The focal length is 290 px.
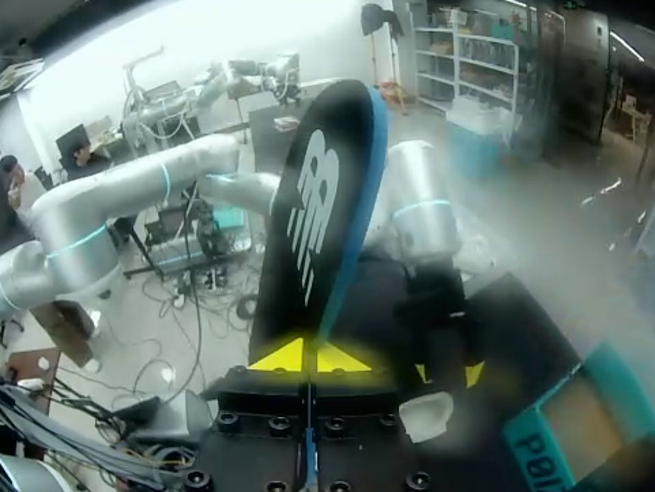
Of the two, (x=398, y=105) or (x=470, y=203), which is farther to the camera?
(x=398, y=105)

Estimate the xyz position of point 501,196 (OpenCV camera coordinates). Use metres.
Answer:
(1.679, -0.451, 2.365)

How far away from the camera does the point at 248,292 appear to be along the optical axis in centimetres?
185.0

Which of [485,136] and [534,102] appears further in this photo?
[534,102]

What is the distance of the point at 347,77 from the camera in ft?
13.829

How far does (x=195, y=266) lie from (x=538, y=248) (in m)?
2.683

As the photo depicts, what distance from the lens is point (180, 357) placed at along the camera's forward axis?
1499mm

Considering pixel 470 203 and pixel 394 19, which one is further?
pixel 394 19

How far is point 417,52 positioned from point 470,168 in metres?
3.049

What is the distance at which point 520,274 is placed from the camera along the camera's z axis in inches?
67.11

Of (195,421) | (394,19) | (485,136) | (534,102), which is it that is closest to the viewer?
(195,421)

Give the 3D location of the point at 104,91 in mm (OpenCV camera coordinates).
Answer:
(-3585, -2462, 3080)

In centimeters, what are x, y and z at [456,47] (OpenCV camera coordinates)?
(188.4, -278.0, 305.1)

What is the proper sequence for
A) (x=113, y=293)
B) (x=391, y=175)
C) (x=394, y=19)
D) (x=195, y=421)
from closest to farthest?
(x=391, y=175), (x=195, y=421), (x=113, y=293), (x=394, y=19)

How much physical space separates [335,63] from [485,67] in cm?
237.1

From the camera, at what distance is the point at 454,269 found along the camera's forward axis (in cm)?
39.2

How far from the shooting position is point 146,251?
1862 millimetres

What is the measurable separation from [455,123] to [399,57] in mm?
2684

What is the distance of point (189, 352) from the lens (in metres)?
1.526

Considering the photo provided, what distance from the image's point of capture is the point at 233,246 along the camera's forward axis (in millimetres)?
2071

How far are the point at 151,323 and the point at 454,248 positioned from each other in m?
2.018

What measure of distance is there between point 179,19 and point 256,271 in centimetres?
387.6

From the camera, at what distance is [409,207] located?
410mm
